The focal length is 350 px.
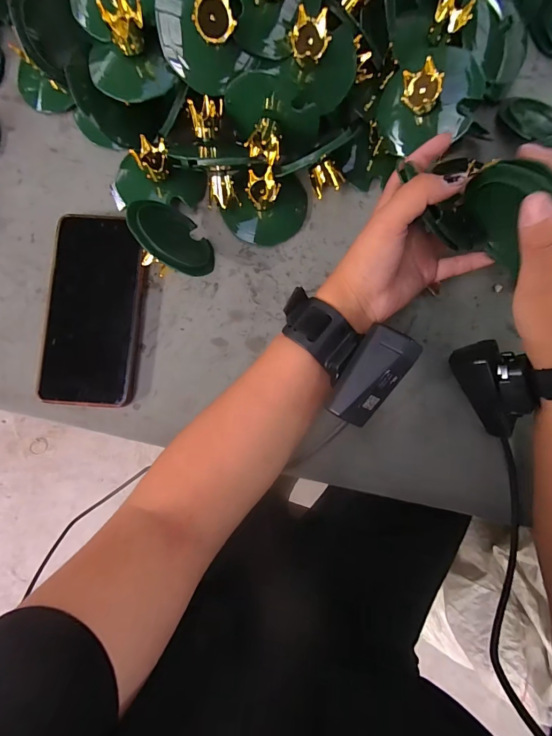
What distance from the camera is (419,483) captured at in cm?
29.9

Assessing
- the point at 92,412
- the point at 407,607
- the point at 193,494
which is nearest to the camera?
the point at 193,494

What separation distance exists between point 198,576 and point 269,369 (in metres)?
0.149

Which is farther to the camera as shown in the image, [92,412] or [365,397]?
[92,412]

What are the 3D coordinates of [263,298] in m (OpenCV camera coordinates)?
(-0.011, -0.062, 0.313)

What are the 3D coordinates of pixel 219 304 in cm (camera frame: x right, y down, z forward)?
(-5.0, -5.7, 31.4)

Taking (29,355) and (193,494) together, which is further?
(29,355)

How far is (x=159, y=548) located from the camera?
0.710ft

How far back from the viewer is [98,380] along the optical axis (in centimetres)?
29.8

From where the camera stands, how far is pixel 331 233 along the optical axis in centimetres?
32.3

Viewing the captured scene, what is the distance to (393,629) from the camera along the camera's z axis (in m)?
0.413

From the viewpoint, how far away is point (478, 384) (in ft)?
0.859

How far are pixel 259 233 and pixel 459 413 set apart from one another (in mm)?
264

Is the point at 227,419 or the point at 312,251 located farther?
the point at 312,251

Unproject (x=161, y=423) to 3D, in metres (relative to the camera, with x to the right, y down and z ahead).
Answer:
(-0.097, 0.048, 0.299)

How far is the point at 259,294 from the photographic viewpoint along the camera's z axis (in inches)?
12.37

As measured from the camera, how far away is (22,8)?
273 mm

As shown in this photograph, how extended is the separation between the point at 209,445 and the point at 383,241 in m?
0.180

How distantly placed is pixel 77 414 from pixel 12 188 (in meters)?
0.218

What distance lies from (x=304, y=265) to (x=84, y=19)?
256mm

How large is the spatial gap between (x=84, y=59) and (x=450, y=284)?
13.91 inches

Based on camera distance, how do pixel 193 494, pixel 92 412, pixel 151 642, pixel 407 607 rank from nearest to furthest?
pixel 151 642 < pixel 193 494 < pixel 92 412 < pixel 407 607

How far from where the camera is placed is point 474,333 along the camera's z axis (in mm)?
307
